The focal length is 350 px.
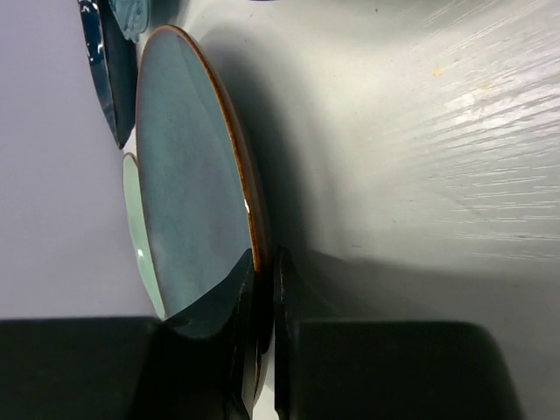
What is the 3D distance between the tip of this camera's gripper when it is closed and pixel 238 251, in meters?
0.04

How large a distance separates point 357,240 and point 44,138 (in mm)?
560

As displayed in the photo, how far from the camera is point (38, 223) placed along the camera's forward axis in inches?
19.80

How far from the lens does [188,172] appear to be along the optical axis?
22.5cm

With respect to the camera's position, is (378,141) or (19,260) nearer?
(378,141)

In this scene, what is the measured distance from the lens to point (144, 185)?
0.913 ft

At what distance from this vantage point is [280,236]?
15.8cm

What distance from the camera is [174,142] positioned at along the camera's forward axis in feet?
0.74

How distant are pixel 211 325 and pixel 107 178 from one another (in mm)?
550

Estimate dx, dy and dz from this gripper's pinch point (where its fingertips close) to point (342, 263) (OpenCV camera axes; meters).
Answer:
(0.027, -0.001, -0.024)

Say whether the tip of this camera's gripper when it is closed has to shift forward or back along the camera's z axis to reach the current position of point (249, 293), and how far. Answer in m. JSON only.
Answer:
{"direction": "back", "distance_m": 0.046}

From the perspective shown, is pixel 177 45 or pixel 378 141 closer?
pixel 378 141

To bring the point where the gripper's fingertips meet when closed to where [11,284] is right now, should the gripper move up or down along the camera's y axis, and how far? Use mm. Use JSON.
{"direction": "down", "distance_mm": 83}

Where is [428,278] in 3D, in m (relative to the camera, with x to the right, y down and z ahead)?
(0.040, 0.018, 0.094)

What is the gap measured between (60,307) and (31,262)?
0.08 metres

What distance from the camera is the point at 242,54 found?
154 mm

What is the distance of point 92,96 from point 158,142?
394 mm

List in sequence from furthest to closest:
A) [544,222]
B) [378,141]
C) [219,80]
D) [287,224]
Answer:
[287,224] → [219,80] → [378,141] → [544,222]

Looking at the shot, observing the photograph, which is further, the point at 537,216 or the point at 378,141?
the point at 378,141

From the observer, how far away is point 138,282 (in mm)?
567

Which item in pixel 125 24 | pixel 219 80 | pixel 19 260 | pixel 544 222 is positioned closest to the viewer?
pixel 544 222

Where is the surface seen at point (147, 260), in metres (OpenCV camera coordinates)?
(-0.181, 0.064, 0.464)

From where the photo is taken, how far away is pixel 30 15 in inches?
19.93

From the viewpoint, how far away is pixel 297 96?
0.415 ft

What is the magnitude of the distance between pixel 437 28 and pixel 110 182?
1.858ft

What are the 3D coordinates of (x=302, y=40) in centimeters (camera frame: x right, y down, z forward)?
(0.7, -5.9, 11.7)
